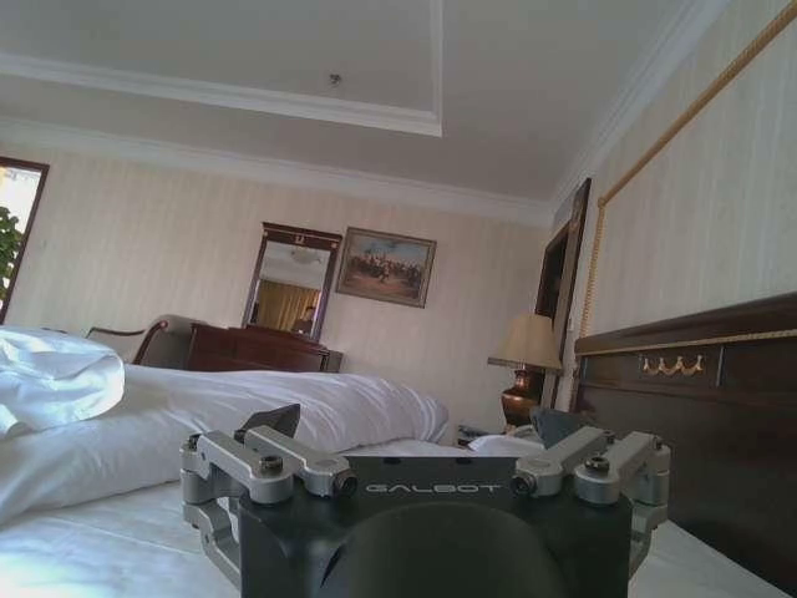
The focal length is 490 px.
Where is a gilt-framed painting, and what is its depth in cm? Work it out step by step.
Position in the image: (384, 264)
Edges: (341, 260), (429, 275)
Size in the image = √((429 - 341)² + (275 - 260)²) = 89 px
Real size ≈ 79.3 cm
Depth = focal length × real size / size in the image = 490 × 79.3 / 89 = 436.6 cm
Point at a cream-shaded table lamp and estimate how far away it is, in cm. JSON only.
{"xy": [526, 361], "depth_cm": 269.9}
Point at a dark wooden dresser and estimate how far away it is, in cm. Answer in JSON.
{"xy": [263, 353], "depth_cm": 382.3}
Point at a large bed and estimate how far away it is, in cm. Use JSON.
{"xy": [113, 548], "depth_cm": 68.6}
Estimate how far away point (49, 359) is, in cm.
85.2
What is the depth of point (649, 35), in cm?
211.6
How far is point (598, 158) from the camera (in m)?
2.942
